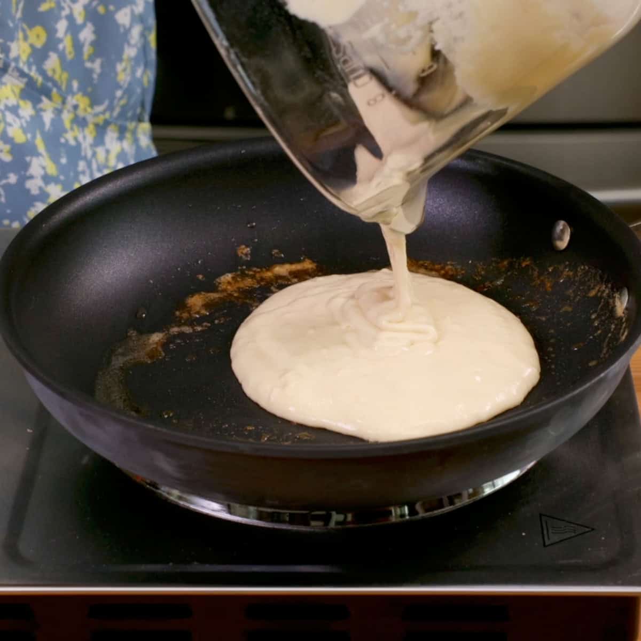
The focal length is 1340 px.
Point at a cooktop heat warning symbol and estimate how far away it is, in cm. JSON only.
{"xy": [560, 529], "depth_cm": 52.4}
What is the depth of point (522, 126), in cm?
77.6
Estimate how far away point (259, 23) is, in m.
0.483
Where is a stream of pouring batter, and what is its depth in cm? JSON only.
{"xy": [398, 272], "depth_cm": 61.2}
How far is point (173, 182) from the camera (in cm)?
67.7
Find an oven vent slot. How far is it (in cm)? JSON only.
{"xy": [455, 613], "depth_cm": 52.1}
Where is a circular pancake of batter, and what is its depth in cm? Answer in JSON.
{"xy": [382, 356], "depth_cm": 60.4}
